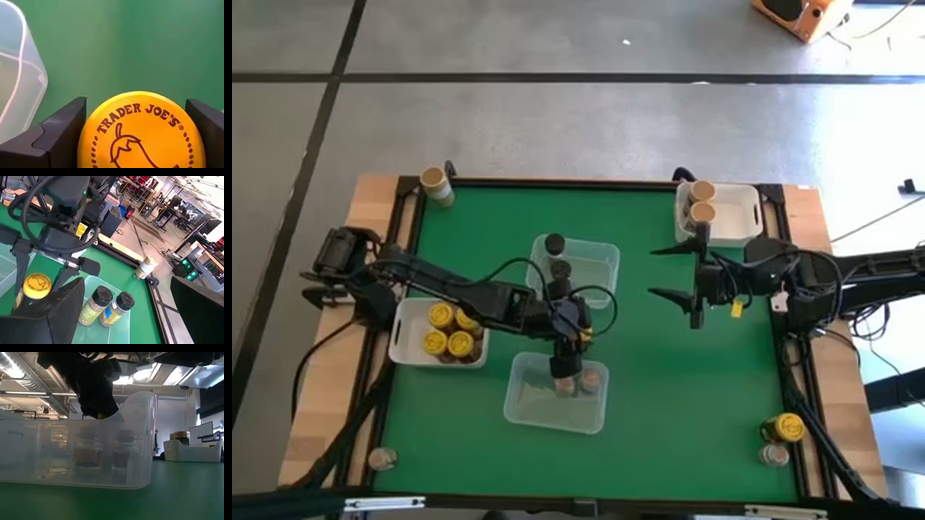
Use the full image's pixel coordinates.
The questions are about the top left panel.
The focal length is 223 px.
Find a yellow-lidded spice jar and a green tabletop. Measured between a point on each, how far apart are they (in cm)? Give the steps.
Yellow-lidded spice jar: at (141, 142), depth ≈ 7.6 cm
Green tabletop: at (169, 13), depth ≈ 23.3 cm
Gap in the image plane ≈ 9.7 cm
Depth gap = 23.3 − 7.6 = 15.7 cm
Distance = √(gap in the image plane² + depth gap²) = √(9.7² + 15.7²) = 18.5 cm
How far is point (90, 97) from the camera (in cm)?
19.7
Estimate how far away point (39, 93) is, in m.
0.194
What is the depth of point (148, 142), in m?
0.076
